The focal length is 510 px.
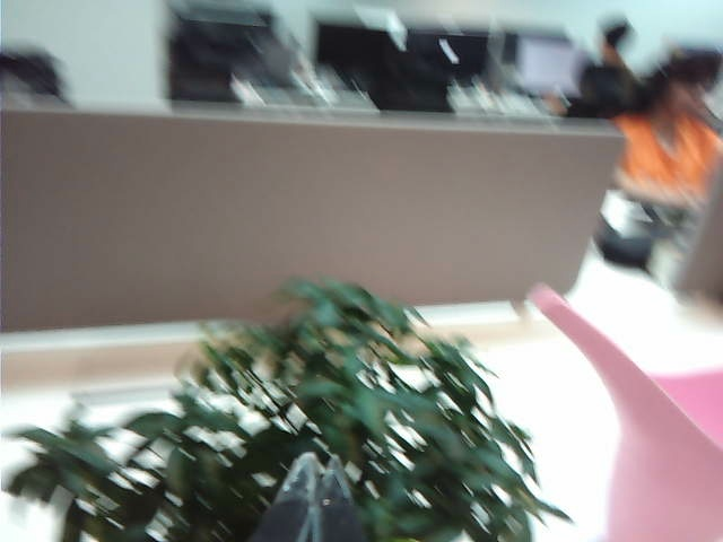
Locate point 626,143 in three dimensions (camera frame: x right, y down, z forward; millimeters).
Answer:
(405, -204, 818)

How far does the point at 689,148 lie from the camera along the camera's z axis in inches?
69.52

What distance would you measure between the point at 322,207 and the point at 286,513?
0.680 meters

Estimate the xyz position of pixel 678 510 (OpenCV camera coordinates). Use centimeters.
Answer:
(25.9, 20.1, 43.2)

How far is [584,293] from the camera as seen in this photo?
3.339 ft

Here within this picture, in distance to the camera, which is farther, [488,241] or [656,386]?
[488,241]

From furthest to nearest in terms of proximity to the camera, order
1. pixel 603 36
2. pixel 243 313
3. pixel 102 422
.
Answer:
1. pixel 603 36
2. pixel 243 313
3. pixel 102 422

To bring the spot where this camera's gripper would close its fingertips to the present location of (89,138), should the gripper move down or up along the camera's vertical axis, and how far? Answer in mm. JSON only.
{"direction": "up", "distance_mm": 203}

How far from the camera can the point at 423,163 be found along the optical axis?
0.749 meters

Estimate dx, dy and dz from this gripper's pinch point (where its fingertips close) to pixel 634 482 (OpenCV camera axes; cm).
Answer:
(23.3, 14.1, 34.3)

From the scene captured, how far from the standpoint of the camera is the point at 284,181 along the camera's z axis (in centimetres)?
71.4

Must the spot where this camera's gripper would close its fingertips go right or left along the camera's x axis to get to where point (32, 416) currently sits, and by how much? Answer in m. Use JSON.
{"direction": "left", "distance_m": 0.389}

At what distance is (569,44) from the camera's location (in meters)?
3.320

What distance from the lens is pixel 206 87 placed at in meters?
2.148

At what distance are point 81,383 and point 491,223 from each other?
0.630 m

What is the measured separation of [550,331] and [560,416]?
0.723 feet

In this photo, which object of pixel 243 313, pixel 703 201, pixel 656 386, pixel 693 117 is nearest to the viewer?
pixel 656 386

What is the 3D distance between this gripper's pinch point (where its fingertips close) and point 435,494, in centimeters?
14.1

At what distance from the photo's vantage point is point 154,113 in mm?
638

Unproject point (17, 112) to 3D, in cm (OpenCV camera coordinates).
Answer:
(-41.6, -18.8, 60.4)

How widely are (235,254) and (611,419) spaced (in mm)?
566

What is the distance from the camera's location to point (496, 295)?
90.0 centimetres

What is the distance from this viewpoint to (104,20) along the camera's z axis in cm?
196.4

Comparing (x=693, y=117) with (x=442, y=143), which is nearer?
(x=442, y=143)

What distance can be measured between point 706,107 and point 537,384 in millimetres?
1610

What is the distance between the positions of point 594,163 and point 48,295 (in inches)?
32.85
